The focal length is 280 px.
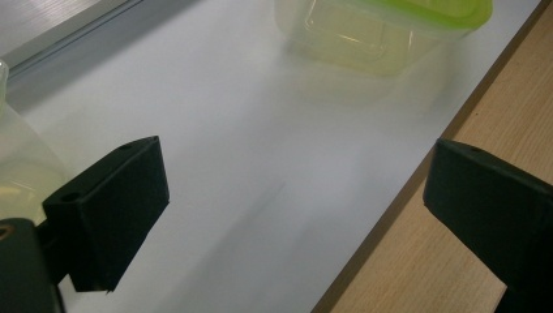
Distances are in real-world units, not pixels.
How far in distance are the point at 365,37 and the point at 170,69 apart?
136mm

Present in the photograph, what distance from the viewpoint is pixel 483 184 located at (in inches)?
2.91

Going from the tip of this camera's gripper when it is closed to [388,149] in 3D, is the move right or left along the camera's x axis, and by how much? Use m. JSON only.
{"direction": "right", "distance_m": 0.048}

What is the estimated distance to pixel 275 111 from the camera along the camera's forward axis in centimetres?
16.6

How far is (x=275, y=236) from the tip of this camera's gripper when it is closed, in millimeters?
40

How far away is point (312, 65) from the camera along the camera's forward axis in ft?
0.60

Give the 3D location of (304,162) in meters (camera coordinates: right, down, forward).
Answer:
(0.014, 0.003, 0.147)

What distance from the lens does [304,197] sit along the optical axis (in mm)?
137

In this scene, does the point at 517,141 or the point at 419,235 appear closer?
the point at 419,235

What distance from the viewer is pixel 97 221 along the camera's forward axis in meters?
0.07

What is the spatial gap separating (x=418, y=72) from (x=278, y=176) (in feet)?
0.36

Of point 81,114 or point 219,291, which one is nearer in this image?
point 219,291

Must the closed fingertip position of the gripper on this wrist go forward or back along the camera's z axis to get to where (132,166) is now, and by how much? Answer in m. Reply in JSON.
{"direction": "back", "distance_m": 0.032}

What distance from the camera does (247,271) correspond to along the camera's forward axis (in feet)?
0.40

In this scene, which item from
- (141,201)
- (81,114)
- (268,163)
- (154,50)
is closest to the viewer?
(141,201)

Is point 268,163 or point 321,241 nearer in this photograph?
point 321,241

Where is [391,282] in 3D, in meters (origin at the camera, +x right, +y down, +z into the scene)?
(0.053, 0.057, 0.129)

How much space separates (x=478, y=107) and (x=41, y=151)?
0.26m

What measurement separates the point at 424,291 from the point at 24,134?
0.24 m

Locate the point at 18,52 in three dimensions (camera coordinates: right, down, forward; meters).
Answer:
(-0.177, -0.071, 0.193)

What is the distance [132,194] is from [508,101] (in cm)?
21.3

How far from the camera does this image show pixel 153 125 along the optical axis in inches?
6.60

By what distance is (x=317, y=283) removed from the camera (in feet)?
0.38

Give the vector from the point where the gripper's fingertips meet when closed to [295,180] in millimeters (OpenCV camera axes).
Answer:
(0, 10, 31)

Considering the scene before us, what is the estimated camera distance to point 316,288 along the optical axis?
0.12m

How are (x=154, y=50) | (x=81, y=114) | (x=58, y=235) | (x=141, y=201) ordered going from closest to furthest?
(x=58, y=235), (x=141, y=201), (x=81, y=114), (x=154, y=50)

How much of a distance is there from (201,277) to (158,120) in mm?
96
